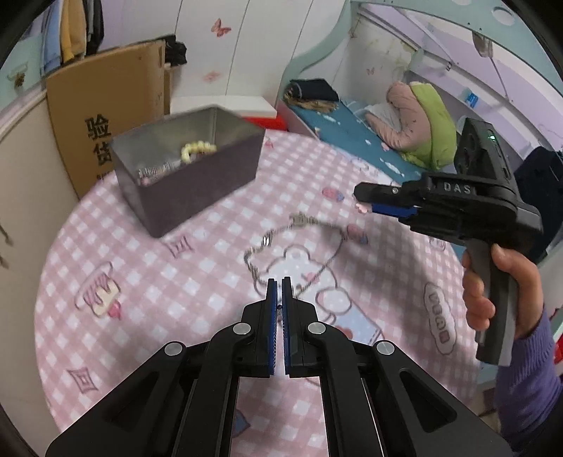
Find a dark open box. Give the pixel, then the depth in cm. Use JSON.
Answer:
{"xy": [186, 172], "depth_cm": 15.9}

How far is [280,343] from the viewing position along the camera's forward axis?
5.53 inches

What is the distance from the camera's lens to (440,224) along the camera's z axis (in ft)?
0.566

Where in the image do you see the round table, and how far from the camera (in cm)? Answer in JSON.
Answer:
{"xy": [141, 315], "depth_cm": 13.8}

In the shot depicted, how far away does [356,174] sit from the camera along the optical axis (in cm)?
33.0

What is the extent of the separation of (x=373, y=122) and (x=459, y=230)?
4.887 feet

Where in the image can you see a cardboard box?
(105,115)

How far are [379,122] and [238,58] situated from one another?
1.051 meters

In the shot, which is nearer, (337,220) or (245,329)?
(245,329)

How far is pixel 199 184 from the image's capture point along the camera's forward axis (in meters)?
0.183

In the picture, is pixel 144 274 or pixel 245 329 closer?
pixel 245 329

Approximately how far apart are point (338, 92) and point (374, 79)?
1.295 ft

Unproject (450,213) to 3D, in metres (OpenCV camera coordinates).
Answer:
(0.169, -0.021, 0.162)

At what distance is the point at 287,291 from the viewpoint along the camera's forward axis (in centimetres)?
10.6

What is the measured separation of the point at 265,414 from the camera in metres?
0.118

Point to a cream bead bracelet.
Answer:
[197,149]

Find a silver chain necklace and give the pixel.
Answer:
(299, 242)

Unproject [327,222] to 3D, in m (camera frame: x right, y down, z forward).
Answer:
(0.057, -0.014, 0.246)

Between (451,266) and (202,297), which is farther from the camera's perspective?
(451,266)

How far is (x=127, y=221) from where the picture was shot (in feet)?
0.603

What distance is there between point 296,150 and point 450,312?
0.334 meters

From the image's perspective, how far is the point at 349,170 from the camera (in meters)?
0.331
